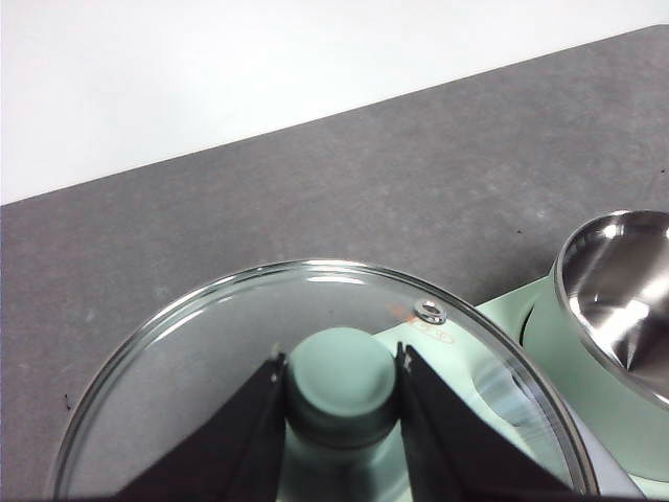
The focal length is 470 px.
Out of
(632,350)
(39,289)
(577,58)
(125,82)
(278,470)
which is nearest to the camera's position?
(278,470)

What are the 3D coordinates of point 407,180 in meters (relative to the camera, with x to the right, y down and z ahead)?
(0.078, -0.085, 0.569)

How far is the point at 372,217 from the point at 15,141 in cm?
38.5

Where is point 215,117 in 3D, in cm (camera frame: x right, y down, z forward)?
(-15.6, -16.5, 58.6)

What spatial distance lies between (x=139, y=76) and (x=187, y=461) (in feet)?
1.727

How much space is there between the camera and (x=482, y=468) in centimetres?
7.1

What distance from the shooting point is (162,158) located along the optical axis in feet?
1.936

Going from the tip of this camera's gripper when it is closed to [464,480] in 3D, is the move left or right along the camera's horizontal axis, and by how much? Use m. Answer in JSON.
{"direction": "right", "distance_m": 0.017}

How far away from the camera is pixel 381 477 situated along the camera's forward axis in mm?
120

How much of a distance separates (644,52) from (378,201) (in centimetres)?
56.6

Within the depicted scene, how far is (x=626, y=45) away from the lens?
0.786 m

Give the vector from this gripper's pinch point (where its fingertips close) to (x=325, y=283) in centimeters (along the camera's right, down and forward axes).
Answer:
(-0.8, -1.7, 6.5)

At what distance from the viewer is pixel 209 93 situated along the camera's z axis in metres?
0.561

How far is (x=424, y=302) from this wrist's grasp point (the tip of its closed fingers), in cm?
6.6

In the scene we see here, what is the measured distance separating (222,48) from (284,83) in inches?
3.57

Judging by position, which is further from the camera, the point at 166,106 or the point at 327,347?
the point at 166,106

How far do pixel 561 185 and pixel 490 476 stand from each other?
556mm

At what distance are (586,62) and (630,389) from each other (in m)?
0.659

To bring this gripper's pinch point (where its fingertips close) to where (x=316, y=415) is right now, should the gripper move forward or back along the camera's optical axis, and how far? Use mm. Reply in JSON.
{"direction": "back", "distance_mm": 18}

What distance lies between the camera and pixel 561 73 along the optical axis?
0.727 meters

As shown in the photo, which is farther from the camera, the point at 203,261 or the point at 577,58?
the point at 577,58

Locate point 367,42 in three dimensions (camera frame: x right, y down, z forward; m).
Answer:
(0.032, -0.268, 0.610)

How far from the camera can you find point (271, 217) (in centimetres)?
52.9

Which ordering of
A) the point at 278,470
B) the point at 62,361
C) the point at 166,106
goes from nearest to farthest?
the point at 278,470, the point at 62,361, the point at 166,106

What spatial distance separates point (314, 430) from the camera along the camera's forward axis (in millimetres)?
106

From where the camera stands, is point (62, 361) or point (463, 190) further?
point (463, 190)

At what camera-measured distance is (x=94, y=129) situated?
1.731 ft
